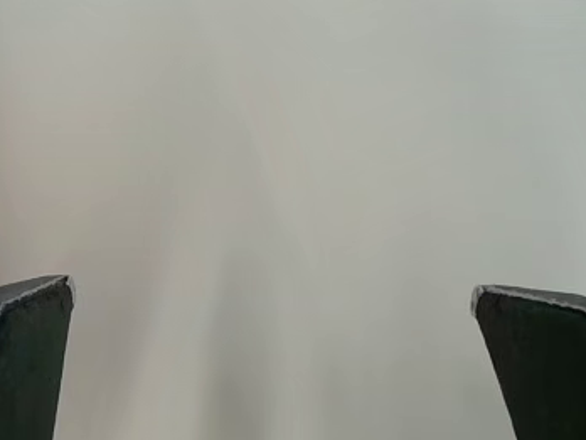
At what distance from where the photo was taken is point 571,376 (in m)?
0.080

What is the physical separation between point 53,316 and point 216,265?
0.106 meters

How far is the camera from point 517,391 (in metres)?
0.093

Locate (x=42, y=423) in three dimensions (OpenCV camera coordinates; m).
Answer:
(-0.032, 0.026, 0.080)

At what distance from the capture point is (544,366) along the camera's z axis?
0.086 m

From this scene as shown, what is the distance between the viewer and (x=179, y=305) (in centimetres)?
18.5

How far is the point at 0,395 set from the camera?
0.066 m

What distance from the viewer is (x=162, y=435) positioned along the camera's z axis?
0.163 m

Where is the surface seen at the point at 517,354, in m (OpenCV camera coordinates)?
(0.031, 0.019, 0.093)

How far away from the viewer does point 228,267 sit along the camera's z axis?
7.71 inches

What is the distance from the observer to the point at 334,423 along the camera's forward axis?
0.562 feet

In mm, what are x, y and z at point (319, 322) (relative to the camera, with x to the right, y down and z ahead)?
(7, 29, 189)

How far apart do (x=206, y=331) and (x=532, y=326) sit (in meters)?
0.110

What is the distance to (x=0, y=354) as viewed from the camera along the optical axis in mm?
67
